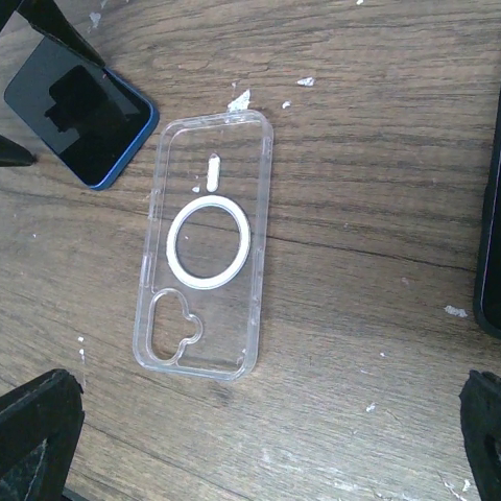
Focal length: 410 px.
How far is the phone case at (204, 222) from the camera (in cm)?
24.5
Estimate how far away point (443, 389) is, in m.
0.182
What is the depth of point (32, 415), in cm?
7.6
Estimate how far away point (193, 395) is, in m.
0.230
